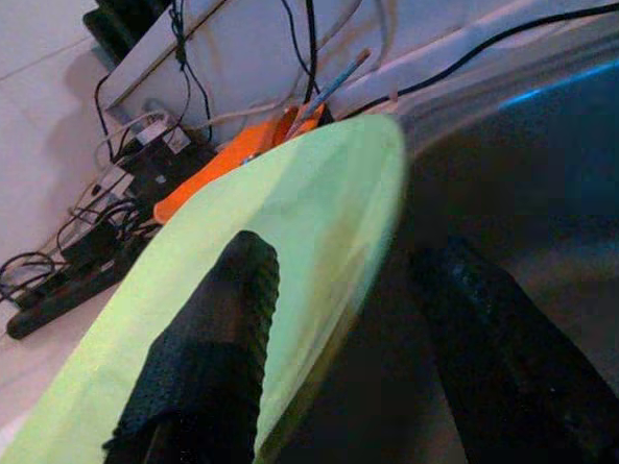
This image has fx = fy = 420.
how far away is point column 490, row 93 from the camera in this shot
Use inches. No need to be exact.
14 inches.
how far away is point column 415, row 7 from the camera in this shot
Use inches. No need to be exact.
16 inches.
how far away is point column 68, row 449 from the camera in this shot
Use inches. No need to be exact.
8 inches.
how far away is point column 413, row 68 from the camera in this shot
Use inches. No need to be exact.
18 inches.
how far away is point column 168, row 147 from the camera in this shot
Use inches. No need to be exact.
27 inches.
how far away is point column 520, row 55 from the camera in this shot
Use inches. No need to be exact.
14 inches.
